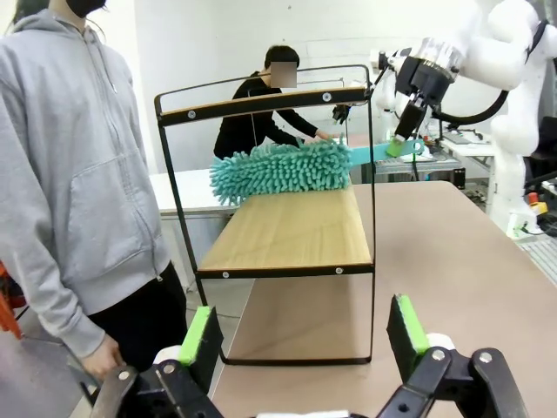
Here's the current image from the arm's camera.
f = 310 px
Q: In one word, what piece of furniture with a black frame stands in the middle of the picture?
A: Shelf
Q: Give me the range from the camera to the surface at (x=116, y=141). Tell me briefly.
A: Maybe 50.6 centimetres.
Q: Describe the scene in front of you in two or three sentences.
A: A white robot arm on the right holds a fluffy teal duster over the wooden board of a black-framed shelf, which stands on a light brown tabletop. A person in a grey hoodie stands on the left, and another person dressed in black is in the background. The green-tipped fingers of two grippers are visible along the bottom edge.
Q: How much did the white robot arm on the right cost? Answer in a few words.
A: Can't tell from the photo.
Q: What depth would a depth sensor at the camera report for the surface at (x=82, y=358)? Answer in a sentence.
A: That's 40.4 centimetres.
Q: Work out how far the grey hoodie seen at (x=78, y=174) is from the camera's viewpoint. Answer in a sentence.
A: It's roughly 42.6 centimetres from the lens.
